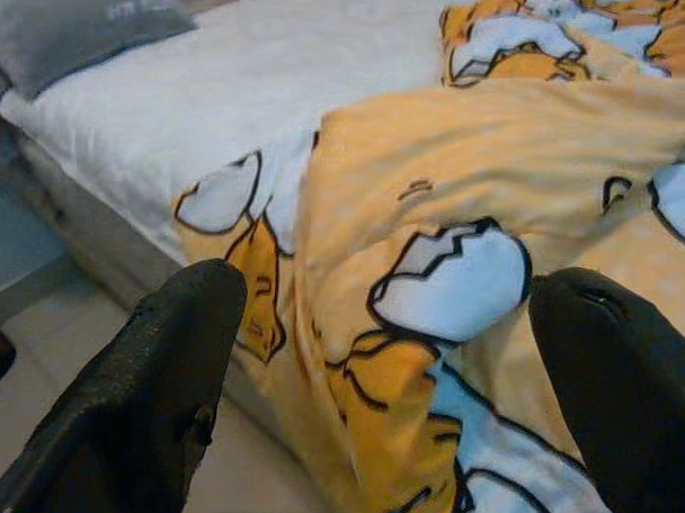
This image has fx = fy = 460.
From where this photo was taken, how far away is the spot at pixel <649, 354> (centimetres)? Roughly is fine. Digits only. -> 7
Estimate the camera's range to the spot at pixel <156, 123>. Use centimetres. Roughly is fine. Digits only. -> 67
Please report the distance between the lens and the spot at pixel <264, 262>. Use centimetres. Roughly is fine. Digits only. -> 42
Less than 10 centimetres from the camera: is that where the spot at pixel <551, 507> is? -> No
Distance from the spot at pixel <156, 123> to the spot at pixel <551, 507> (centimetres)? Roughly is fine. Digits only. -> 66
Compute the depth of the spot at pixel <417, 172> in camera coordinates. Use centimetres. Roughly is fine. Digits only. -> 34
